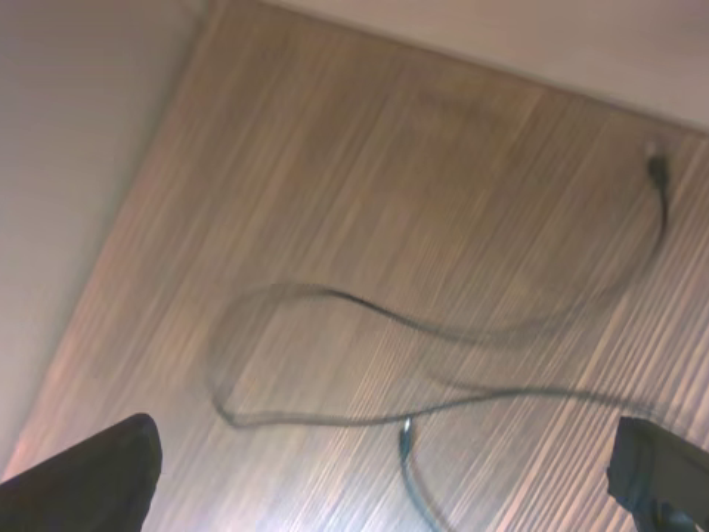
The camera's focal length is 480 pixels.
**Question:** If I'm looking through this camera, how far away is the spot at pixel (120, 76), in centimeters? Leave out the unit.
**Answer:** 51.7

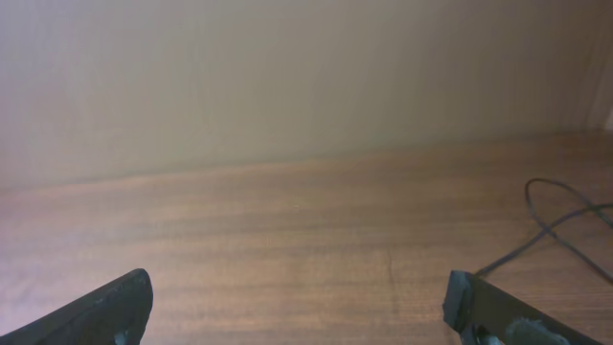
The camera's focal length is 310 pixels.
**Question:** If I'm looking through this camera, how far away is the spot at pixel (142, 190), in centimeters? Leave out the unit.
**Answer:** 60.5

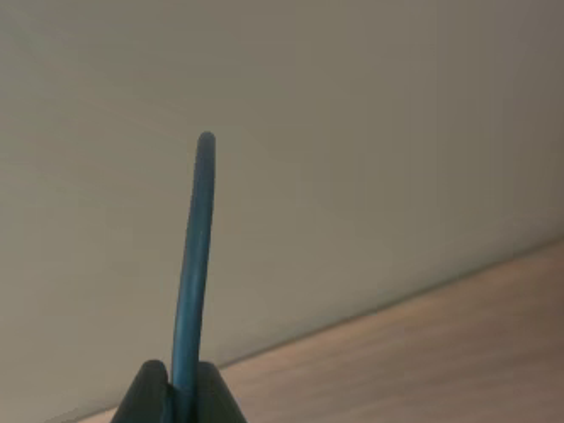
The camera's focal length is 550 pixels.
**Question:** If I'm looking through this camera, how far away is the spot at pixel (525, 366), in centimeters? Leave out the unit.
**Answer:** 57.8

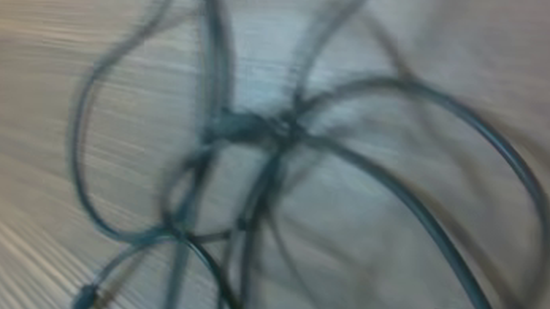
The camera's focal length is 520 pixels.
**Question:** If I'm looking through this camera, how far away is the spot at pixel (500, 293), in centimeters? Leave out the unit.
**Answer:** 16.4

